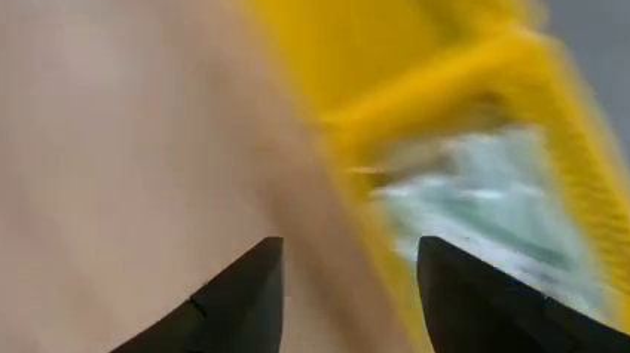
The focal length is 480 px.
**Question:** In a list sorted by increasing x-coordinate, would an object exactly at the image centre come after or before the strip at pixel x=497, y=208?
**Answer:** before

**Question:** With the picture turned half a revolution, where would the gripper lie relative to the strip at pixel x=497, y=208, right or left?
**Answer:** right

